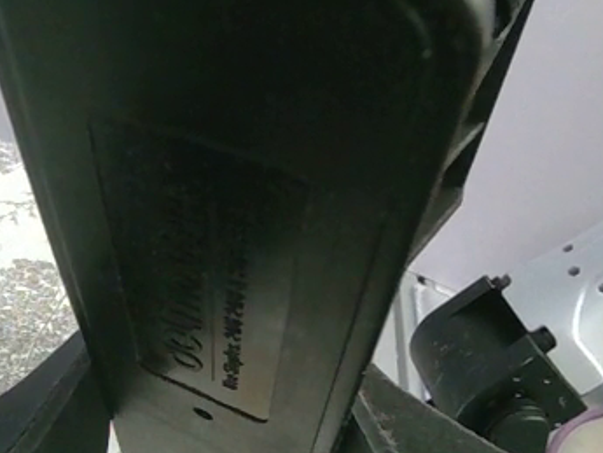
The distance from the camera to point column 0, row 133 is 71.8 centimetres.
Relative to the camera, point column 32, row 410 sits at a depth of 9.3 centimetres.
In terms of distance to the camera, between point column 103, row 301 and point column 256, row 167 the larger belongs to point column 103, row 301.
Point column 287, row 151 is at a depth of 6.5 centimetres.
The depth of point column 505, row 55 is 18.9 centimetres.
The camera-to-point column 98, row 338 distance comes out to 10.6 centimetres.
